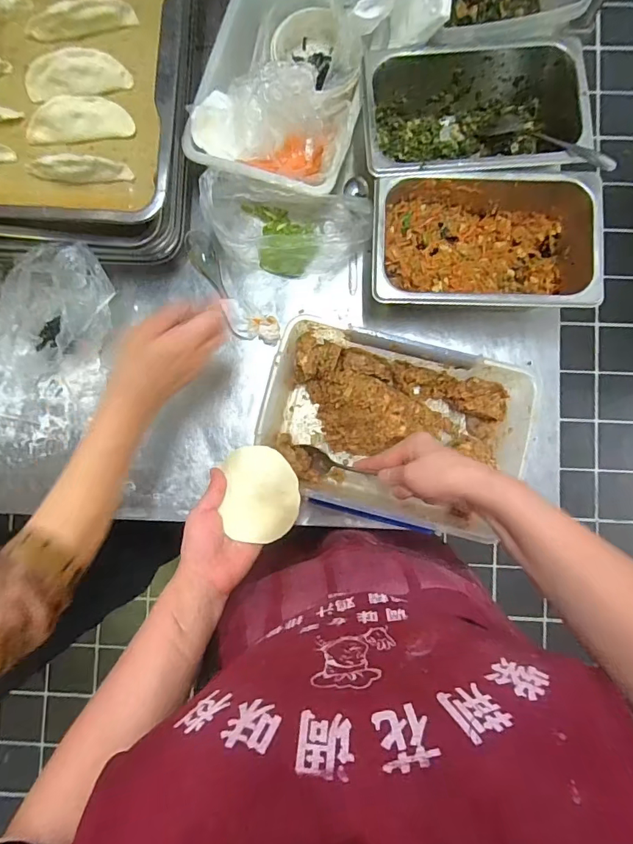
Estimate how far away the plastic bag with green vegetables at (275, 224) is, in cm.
56.7
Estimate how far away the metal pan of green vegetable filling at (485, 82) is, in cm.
56.9
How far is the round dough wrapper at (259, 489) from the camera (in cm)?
48.7
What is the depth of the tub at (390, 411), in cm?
56.4
